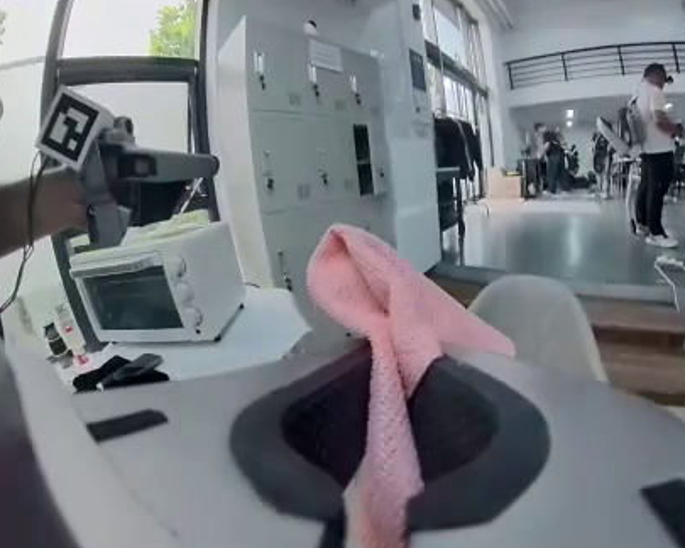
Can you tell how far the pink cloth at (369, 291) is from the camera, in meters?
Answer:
0.118m
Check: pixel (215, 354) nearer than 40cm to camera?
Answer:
No
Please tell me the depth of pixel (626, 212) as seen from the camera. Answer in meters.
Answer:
1.977m
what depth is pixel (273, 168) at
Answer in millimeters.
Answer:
1043mm
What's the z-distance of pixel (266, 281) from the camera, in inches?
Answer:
47.8in
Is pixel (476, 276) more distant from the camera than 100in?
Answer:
No
